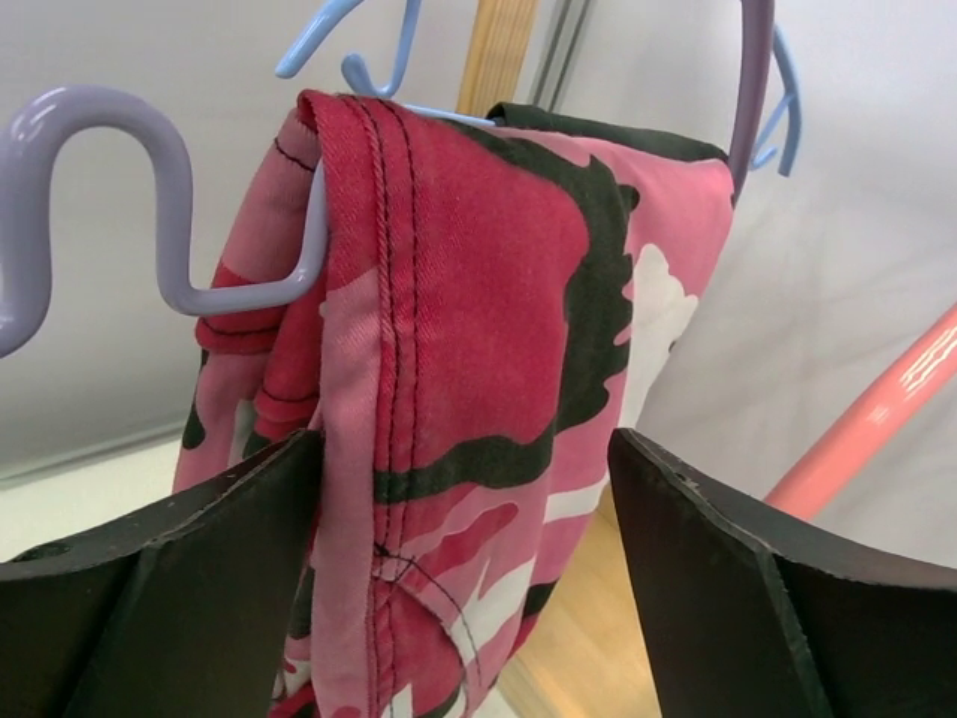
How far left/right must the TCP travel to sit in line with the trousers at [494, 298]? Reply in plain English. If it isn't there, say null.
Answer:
Approximately 0.8 cm to the right.
